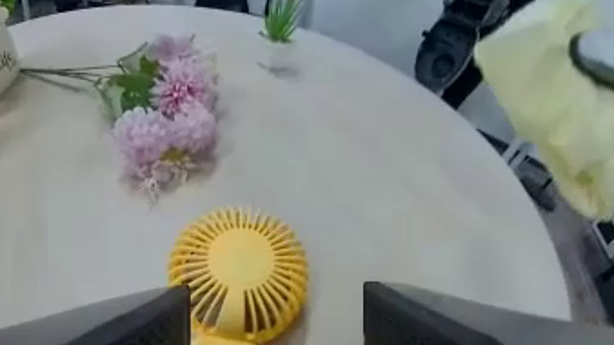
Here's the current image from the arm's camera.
* **distance from camera to the small yellow fan at (242, 262):** 146 mm
* **width across the small yellow fan at (242, 262):** 78 mm
